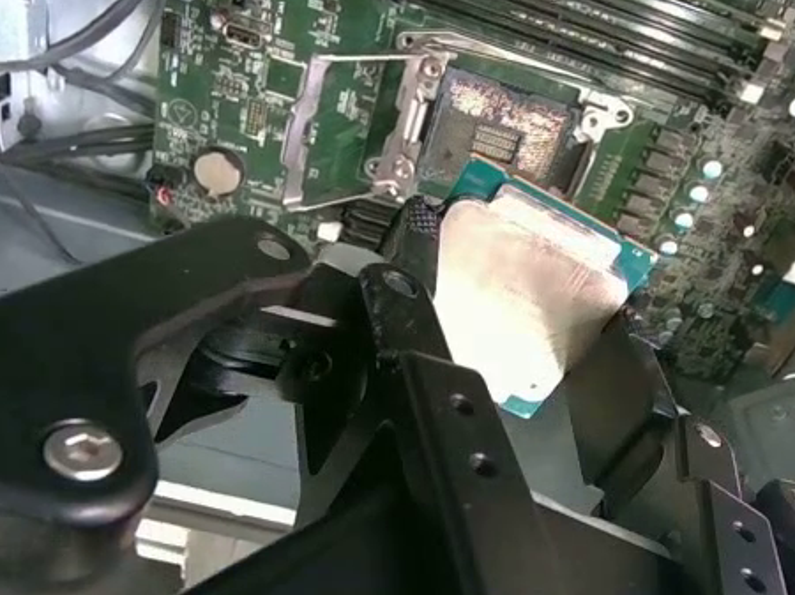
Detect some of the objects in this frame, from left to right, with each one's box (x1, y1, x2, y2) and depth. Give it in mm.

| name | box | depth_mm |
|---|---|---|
| black cable | [19, 161, 150, 205] | 334 |
| metal CPU socket | [419, 69, 581, 189] | 293 |

